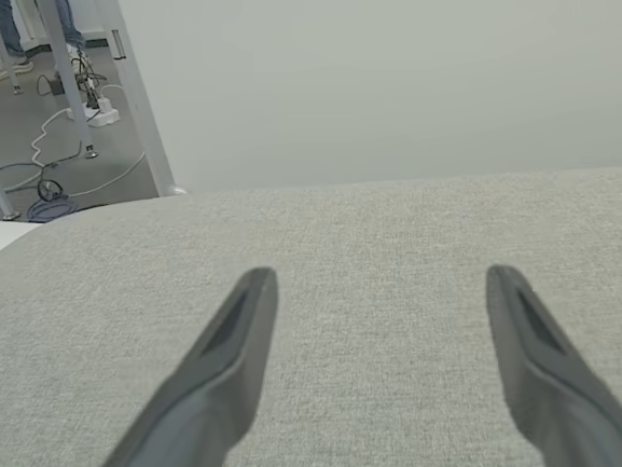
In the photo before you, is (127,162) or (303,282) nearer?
(303,282)

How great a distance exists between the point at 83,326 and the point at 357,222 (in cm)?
18.8

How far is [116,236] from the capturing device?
1.396 ft

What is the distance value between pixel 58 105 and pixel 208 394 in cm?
238.5

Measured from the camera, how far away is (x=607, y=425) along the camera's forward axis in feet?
0.214

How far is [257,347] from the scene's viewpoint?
0.286 feet

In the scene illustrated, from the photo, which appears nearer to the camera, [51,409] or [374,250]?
[51,409]

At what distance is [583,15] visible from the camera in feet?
1.836

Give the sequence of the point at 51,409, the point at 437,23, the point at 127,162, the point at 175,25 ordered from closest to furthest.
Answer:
the point at 51,409 < the point at 437,23 < the point at 175,25 < the point at 127,162

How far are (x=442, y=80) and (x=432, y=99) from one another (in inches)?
1.03

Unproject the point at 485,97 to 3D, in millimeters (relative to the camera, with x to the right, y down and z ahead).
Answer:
(214, -167, 626)

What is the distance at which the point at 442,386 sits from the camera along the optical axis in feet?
0.775

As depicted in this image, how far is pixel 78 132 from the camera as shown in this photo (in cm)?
171.2

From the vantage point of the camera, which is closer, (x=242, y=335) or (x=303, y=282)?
(x=242, y=335)

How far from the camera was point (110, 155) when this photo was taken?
1.652 meters

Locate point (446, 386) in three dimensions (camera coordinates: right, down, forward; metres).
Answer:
(0.063, 0.070, 0.236)

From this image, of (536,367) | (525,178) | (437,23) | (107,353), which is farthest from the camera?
(437,23)

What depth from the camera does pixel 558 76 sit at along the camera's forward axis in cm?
59.8

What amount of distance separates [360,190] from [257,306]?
35.6 cm

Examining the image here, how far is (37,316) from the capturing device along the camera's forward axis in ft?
1.131

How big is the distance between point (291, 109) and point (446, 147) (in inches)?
8.05

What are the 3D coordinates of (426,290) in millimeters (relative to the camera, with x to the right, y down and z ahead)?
(66, 32, 294)
